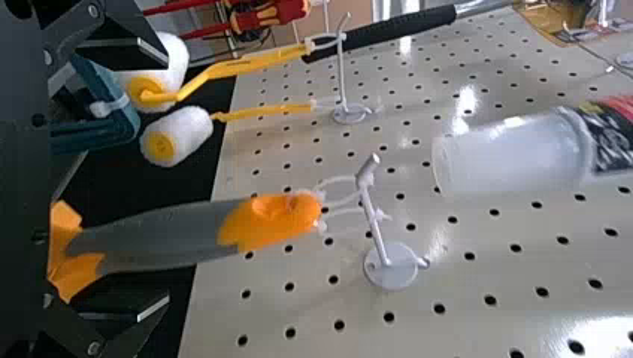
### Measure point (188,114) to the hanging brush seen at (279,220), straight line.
238 mm

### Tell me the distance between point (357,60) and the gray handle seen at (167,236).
344 mm

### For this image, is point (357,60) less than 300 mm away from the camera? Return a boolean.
false

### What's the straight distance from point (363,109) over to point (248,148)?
121 mm

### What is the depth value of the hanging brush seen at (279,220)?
135 mm

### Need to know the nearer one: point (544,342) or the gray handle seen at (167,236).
the gray handle seen at (167,236)

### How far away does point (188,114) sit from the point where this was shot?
325 mm

